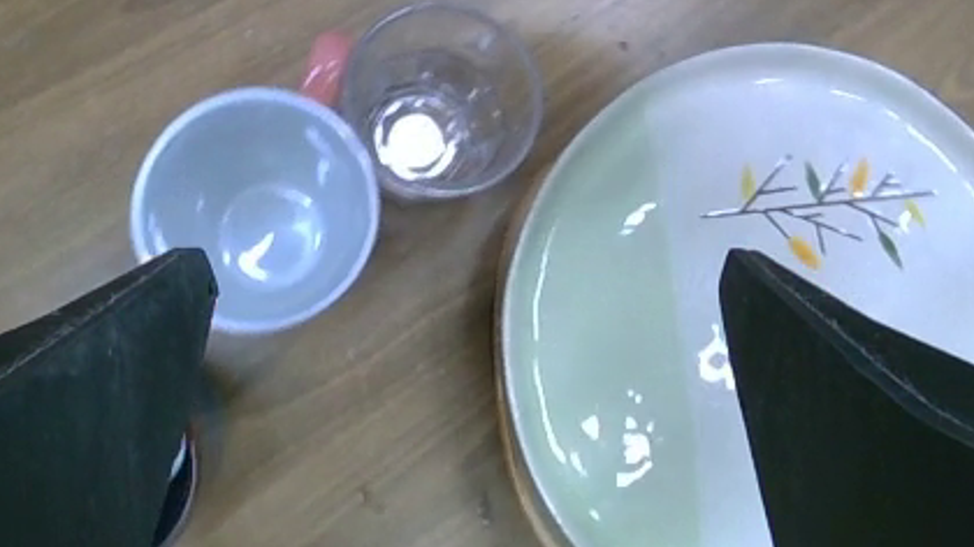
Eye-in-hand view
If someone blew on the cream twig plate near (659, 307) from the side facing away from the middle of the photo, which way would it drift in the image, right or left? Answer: left
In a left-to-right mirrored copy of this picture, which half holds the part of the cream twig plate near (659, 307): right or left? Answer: left
